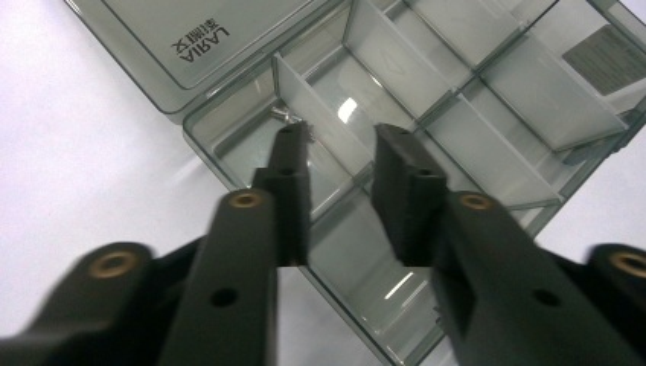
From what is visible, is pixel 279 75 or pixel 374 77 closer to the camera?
pixel 279 75

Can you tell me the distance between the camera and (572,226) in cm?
18.1

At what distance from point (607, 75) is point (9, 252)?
0.317 meters

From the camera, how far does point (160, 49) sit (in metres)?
0.159

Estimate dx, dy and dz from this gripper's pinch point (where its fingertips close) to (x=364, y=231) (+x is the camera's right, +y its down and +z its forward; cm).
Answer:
(1.7, 2.9, 6.2)

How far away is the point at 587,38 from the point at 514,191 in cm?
9.9

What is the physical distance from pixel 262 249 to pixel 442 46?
17.8 cm

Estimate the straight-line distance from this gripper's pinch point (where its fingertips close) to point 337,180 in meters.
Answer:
0.066

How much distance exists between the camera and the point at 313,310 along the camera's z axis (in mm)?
161

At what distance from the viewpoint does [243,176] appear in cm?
16.9

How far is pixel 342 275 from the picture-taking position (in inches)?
6.47

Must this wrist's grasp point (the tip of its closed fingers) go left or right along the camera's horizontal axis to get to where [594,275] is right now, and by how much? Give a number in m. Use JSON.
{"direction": "right", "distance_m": 0.049}

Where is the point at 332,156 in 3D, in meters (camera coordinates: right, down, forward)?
(0.005, -0.014, 0.176)

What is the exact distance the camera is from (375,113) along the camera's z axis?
182 millimetres

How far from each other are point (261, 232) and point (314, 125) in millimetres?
103

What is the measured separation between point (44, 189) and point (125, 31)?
3.41 inches

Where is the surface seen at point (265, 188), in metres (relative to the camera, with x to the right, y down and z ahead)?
(-0.015, 0.001, 0.087)

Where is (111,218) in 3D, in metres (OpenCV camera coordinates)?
(-0.103, 0.017, 0.160)

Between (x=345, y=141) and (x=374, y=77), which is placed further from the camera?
(x=374, y=77)

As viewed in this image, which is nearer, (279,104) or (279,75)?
(279,75)

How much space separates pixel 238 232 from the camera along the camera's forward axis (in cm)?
7.0

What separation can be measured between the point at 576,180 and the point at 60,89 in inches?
10.03

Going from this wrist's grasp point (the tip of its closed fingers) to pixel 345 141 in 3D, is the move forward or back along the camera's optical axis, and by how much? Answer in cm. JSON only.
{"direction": "forward", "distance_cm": 4.1}

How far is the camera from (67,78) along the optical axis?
17.1 cm

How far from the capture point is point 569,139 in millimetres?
174
